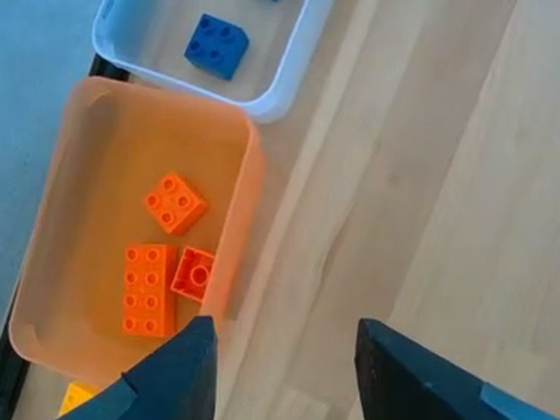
With the camera's rightward direction counted as positive, is the sideways correction the gripper needs to line up with the orange block seen at column 175, row 203 positive or negative?
Answer:
Negative
Which side of the image is free of the orange block seen at column 175, row 203, right or left?
Answer:
Right
